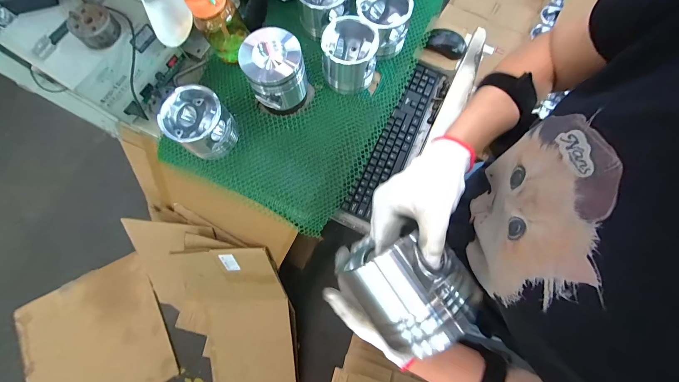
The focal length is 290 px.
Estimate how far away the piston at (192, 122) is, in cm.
57.5
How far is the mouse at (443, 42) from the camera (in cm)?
72.9
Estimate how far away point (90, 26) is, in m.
0.496
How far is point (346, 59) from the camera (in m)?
0.559
